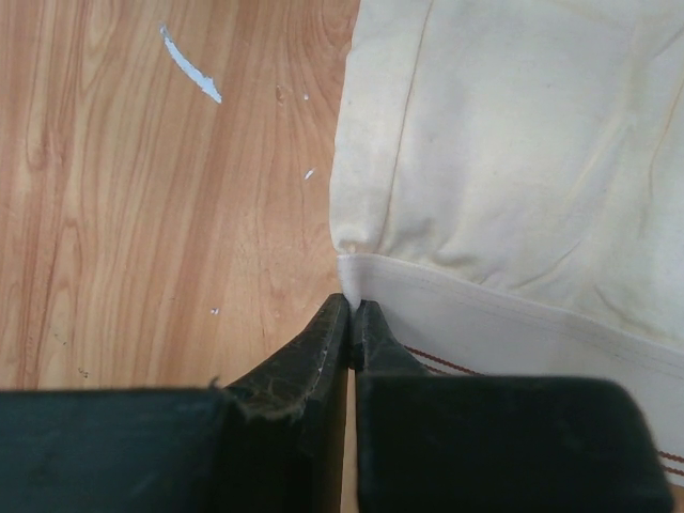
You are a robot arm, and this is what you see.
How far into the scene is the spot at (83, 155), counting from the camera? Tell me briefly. Relative to the camera, the spot at (83, 155) sits at a depth of 0.174 metres.
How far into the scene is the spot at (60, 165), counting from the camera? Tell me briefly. Relative to the camera, the spot at (60, 165) sits at a depth of 0.177 metres.
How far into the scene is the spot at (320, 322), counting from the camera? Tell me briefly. Relative to the camera, the spot at (320, 322) sits at a depth of 0.117 metres.
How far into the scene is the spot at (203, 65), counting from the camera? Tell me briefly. Relative to the camera, the spot at (203, 65) sits at a depth of 0.158 metres.
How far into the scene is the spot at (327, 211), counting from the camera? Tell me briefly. Relative to the camera, the spot at (327, 211) sits at a depth of 0.155 metres.
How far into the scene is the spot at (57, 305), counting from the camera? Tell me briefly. Relative to the camera, the spot at (57, 305) sits at a depth of 0.186 metres.
